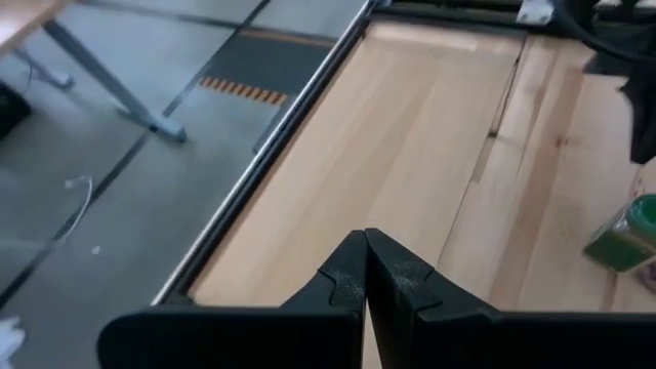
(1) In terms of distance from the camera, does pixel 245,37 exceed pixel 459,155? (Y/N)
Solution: Y
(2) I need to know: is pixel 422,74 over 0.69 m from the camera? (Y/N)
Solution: N
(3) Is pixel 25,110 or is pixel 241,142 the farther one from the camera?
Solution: Pixel 25,110 sits farther back.
